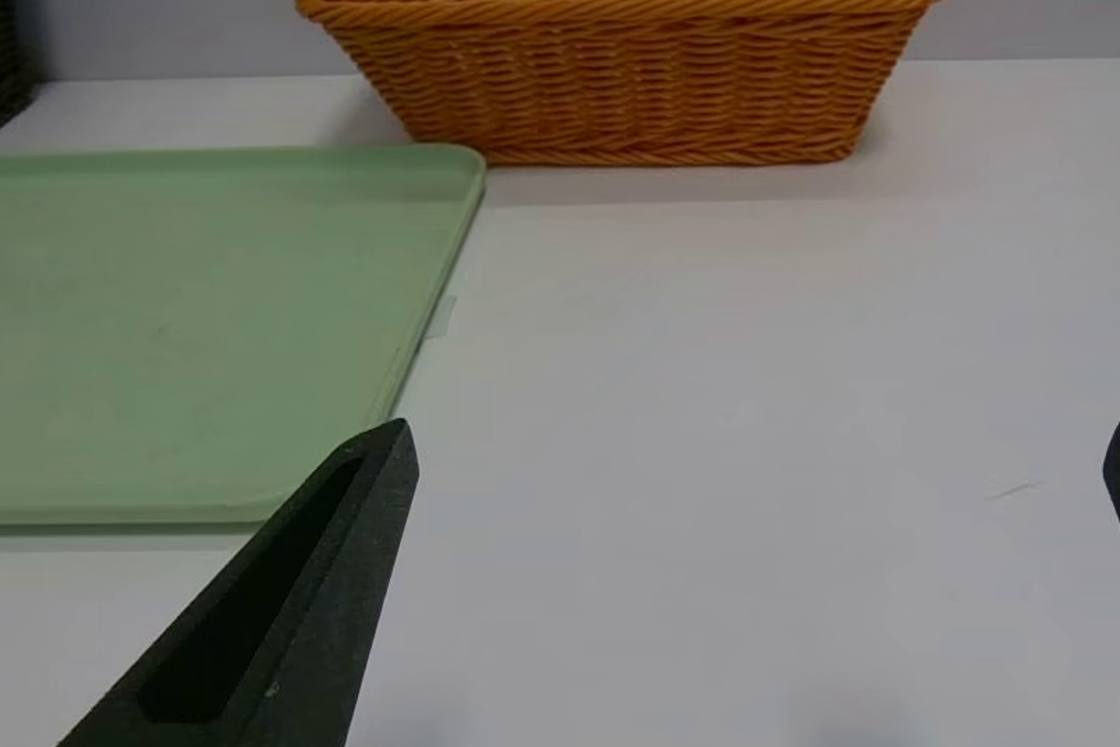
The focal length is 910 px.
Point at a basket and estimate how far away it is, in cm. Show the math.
Pixel: (545, 71)
Edge pixels: (362, 72), (889, 72)
Span in the image = 889 − 362 = 527 px
Physical span ≈ 24.4 cm
Distance from the camera = focal length × physical span / span in the image = 910 × 24.4 / 527 = 42.1 cm
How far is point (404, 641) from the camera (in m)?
0.235
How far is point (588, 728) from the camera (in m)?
0.214
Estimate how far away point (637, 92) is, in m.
0.423
